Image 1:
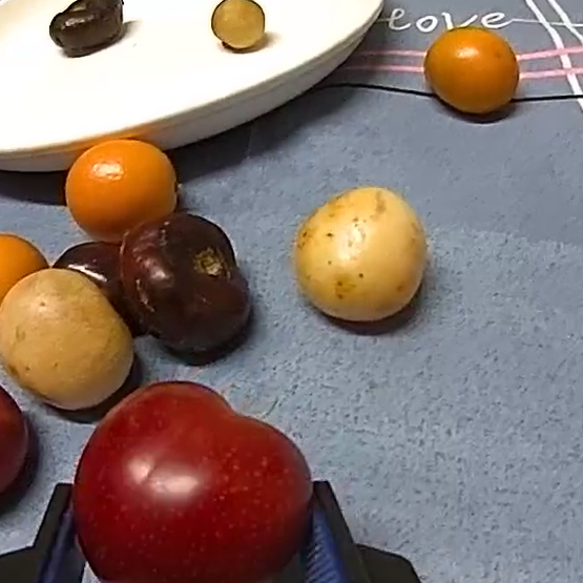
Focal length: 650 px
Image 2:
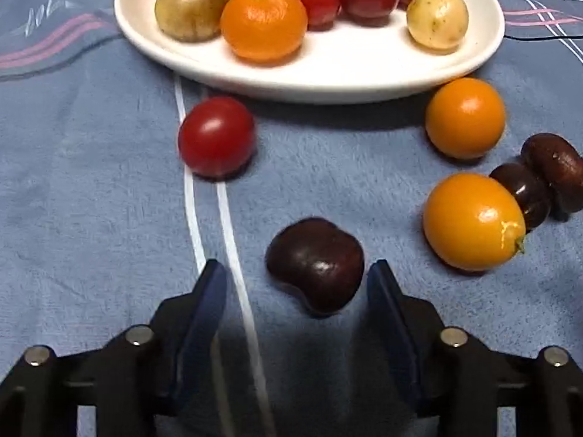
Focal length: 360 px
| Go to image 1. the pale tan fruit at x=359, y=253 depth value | 0.164 m |
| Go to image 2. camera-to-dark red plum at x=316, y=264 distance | 0.106 m |
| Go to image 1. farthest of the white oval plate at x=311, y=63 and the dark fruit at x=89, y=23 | the dark fruit |
